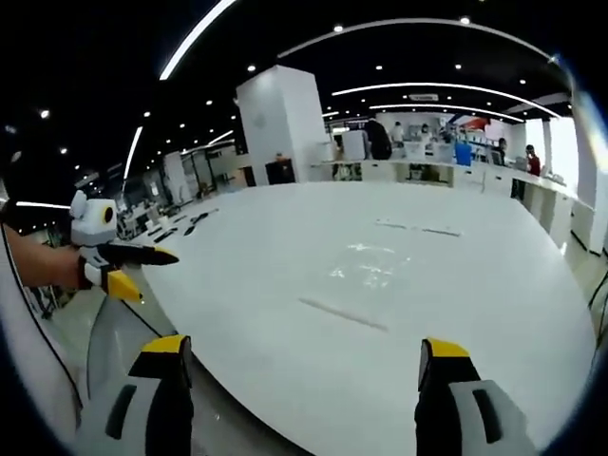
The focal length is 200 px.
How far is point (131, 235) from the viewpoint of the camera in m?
3.608

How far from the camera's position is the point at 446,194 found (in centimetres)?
75.5

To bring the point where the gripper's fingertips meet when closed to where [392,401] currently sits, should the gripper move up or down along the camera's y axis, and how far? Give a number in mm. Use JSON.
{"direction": "down", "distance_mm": 128}

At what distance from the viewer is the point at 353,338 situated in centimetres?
26.5

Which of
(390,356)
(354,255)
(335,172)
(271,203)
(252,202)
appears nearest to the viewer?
(390,356)

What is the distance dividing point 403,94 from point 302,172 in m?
4.766

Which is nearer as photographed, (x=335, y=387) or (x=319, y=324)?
(x=335, y=387)

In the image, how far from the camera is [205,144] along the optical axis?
5.102 metres

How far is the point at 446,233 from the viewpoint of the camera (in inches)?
18.43

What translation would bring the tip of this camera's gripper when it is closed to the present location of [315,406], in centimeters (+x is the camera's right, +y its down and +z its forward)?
(0.2, 13.7, 5.5)

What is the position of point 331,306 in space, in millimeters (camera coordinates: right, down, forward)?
(45, 106, 335)

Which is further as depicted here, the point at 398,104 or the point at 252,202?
the point at 398,104

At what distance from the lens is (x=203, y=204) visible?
153.0 cm

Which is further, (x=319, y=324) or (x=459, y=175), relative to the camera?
(x=459, y=175)

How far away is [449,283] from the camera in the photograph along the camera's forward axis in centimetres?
30.7

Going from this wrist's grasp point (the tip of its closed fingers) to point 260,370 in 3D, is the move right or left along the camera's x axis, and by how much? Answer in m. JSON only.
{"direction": "left", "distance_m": 0.073}

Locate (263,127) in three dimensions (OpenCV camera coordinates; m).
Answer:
(-0.663, -1.893, 2.800)

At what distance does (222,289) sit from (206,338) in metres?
0.147

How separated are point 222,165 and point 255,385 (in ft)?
20.787

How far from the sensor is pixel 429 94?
3736mm

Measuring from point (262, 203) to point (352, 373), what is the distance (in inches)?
38.86

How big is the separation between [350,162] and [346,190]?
1.663 m

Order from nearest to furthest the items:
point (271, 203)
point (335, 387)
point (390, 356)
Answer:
point (335, 387) → point (390, 356) → point (271, 203)

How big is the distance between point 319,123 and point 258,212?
9.417 feet

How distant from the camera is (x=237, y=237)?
703mm

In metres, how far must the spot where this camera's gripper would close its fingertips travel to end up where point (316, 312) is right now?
0.210

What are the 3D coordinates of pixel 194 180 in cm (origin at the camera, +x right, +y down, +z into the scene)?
(-344.9, -200.3, 537.6)
